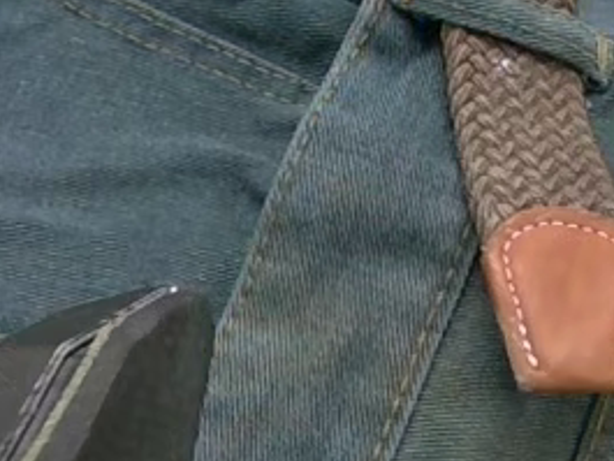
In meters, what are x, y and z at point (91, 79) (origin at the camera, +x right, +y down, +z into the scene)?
(-0.047, -0.034, 0.218)

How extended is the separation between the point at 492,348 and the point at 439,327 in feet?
0.039

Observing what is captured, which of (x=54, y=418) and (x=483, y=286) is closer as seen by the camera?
(x=54, y=418)

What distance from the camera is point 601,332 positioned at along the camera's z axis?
0.166 meters

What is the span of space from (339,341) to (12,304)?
0.210 feet

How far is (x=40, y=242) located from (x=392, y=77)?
0.083 meters

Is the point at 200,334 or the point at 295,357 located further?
the point at 295,357

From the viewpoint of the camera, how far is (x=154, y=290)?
9.9cm

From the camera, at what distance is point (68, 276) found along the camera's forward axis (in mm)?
195

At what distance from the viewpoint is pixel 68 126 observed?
213 millimetres

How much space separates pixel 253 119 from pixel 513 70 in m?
0.061

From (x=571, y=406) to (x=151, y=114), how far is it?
0.375ft

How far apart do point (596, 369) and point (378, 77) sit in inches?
3.34

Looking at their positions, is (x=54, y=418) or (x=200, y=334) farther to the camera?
(x=200, y=334)

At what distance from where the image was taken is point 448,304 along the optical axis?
0.616 feet

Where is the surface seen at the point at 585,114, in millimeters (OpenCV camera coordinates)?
(61, -26, 197)

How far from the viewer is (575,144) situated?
19.0cm

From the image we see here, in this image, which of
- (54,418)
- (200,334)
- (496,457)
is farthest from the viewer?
(496,457)

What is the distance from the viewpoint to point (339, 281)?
7.53 inches

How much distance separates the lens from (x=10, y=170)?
8.10 inches

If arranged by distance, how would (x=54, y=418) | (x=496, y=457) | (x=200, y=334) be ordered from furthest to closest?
(x=496, y=457)
(x=200, y=334)
(x=54, y=418)

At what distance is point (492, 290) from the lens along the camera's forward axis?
6.89 inches

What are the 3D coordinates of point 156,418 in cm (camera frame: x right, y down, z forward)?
(-1.3, 1.7, 8.3)
